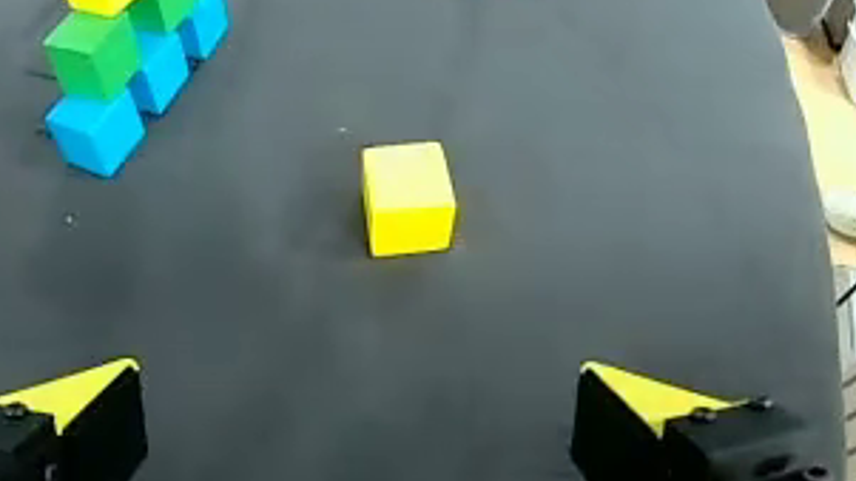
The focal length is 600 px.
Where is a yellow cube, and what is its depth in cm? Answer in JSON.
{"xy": [408, 194], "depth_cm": 21.1}
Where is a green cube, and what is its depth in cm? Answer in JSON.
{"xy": [92, 52], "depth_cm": 22.7}
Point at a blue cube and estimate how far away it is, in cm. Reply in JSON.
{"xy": [92, 132], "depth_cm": 23.8}
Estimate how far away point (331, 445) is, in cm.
18.1
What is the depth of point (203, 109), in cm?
28.4
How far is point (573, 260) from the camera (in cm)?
22.4
